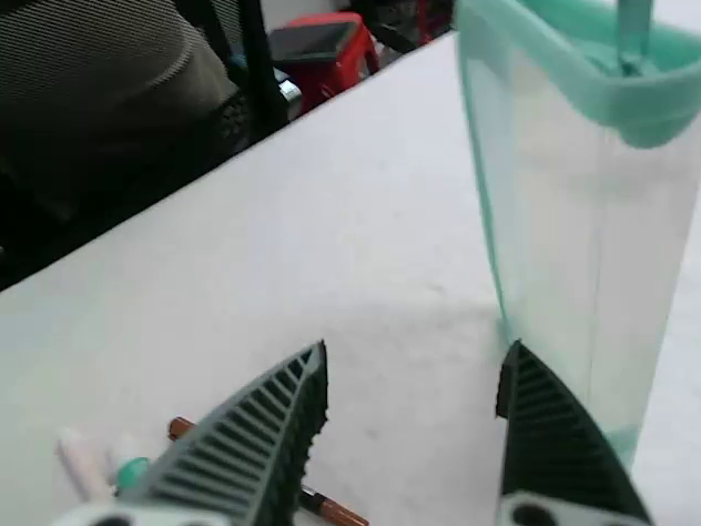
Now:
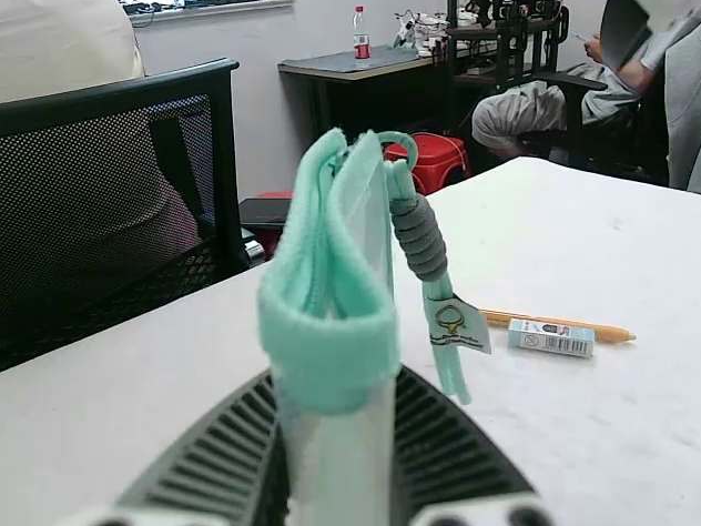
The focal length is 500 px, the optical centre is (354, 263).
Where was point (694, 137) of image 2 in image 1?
out of view
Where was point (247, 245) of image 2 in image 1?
[283, 88]
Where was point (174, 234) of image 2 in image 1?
[205, 84]
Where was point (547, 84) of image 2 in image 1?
out of view
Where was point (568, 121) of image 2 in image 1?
out of view
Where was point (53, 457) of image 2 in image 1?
[150, 315]
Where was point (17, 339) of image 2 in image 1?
[82, 202]
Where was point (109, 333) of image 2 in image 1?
[170, 198]
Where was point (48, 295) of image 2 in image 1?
[100, 159]
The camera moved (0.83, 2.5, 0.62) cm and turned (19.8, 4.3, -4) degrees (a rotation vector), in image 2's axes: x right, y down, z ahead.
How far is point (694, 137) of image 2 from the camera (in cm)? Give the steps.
Same point in image 1: out of view, so can't triangulate
Estimated depth ≈ 151.4 cm
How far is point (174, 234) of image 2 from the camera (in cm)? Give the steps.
Same point in image 1: (205, 84)
Lens distortion: small
With the camera's turn undone = (205, 84) rotated by (-19.8, -4.3, 4) degrees = (180, 251)
Parallax in y = 251 − 234 = 17 px
Pixels from centre = 251 − 263 = -12 px
Depth = (focal length × move down − pixels from centre × move ahead) / parallax = (500 × 2.5 − (-12) × 0.62) / 17 = (1250 − (-7.44)) / 17 = 1257.44 / 17 = 74.0 cm
